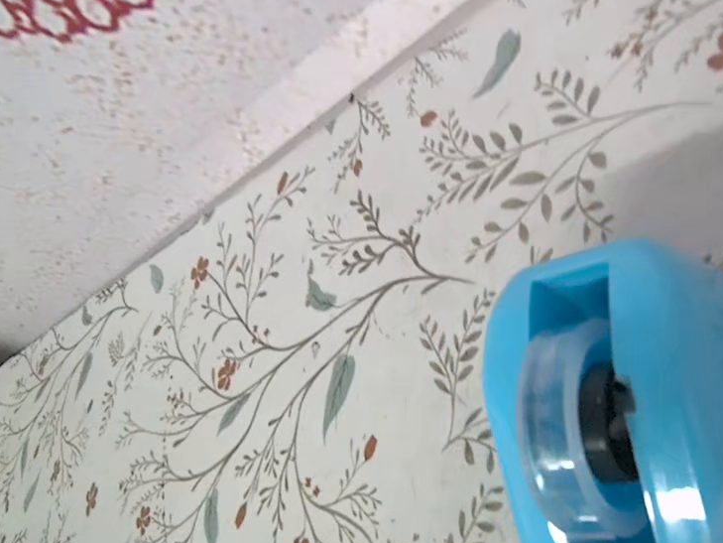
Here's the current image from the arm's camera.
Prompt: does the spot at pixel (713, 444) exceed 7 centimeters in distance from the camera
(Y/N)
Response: Y.

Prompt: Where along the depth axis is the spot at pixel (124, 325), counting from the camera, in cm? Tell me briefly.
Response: The spot at pixel (124, 325) is at a depth of 46.1 centimeters.

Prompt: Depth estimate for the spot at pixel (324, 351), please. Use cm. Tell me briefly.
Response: The z-distance from the camera to the spot at pixel (324, 351) is 28.5 centimeters.

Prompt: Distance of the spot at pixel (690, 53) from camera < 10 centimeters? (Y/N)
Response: N.

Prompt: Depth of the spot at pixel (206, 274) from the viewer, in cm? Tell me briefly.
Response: The camera is separated from the spot at pixel (206, 274) by 39.0 centimeters.

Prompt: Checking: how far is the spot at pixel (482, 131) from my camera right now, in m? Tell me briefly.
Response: The range from the camera to the spot at pixel (482, 131) is 0.247 meters.

